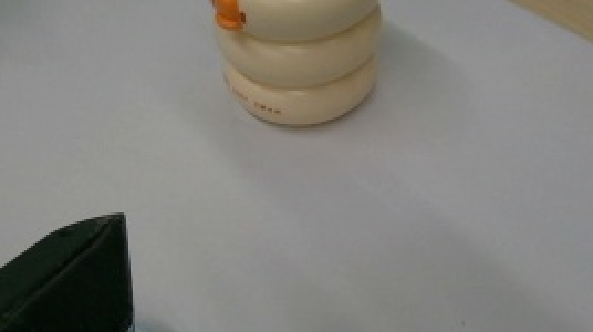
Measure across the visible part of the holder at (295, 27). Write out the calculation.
Real size ≈ 9.2 cm
Opposite edges: (217, 26), (379, 26)
Size in pixels = 379 - 217 = 162 px
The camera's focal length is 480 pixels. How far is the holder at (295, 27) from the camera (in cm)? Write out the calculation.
Distance from the camera = focal length · real size / size in pixels = 480 · 9.2 / 162 = 27.3 cm
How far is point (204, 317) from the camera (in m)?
0.24
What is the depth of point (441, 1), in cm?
38.7
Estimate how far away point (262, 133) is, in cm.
30.9
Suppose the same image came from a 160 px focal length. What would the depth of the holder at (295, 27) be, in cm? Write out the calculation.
Distance from the camera = focal length · real size / size in pixels = 160 · 9.2 / 162 = 9.1 cm
